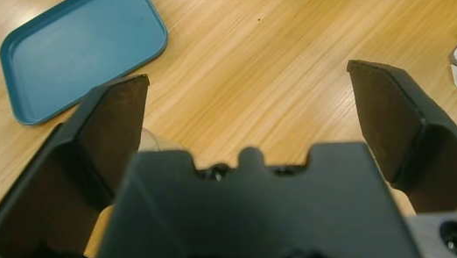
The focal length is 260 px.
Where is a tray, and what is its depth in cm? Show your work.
Position in the image: (77, 45)
Edge pixels: (7, 88), (152, 4)
Size in the image = √((152 - 7)² + (88 - 4)²) = 168 px
Physical size ≈ 24.4 cm
Distance from the camera = focal length × physical size / size in the image = 260 × 24.4 / 168 = 37.8 cm
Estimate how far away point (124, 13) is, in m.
0.399
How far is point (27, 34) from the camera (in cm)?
40.9
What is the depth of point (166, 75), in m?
0.359
